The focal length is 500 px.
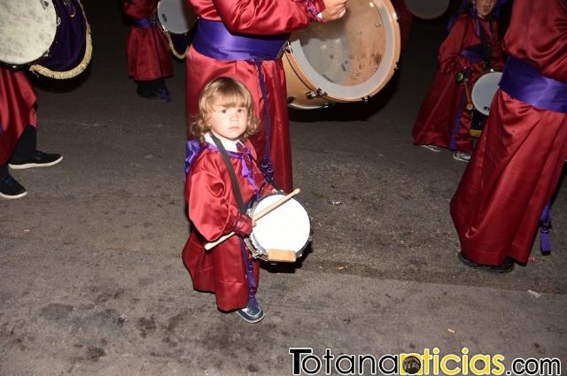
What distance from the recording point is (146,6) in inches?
215

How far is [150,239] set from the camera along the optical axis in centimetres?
344

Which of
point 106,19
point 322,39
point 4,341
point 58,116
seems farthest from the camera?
point 106,19

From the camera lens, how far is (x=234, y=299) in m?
2.63

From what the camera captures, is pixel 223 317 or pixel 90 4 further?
pixel 90 4

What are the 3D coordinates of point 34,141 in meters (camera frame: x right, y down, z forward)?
(-2.03, -0.38, 4.10)

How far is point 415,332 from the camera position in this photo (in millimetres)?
2852

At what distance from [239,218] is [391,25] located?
144 cm

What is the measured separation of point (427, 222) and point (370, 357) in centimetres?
156

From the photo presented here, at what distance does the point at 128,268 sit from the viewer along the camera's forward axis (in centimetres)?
313

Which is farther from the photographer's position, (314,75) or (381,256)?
(381,256)

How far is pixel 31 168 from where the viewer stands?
4.16 metres

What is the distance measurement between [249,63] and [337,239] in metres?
1.58

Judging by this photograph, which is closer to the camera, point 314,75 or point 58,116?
point 314,75

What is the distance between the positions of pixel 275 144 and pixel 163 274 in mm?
1077

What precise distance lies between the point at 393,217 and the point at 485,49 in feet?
5.83

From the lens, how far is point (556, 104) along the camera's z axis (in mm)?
2801

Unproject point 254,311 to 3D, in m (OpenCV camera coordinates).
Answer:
(-0.16, 0.69, 2.82)

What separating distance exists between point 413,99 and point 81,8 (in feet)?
14.8

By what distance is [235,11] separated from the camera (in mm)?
2309

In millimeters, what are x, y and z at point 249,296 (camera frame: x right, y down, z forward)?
(-190, 608, 2807)

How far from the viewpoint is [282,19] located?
2.40m

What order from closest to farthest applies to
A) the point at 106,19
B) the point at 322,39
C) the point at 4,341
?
the point at 4,341 < the point at 322,39 < the point at 106,19
